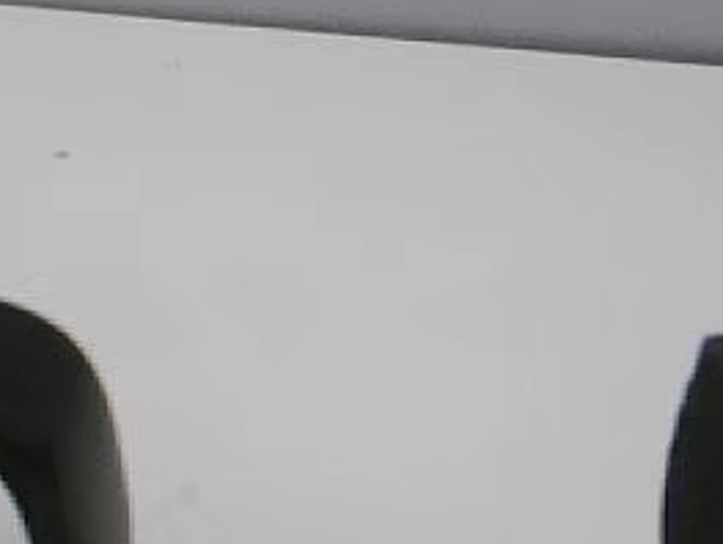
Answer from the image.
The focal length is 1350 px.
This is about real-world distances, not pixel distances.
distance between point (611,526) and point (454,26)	0.146m.
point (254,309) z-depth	0.215m.
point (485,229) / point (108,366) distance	0.072m.
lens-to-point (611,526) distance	0.186m.
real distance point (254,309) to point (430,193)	0.046m.
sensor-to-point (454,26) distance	0.301m.
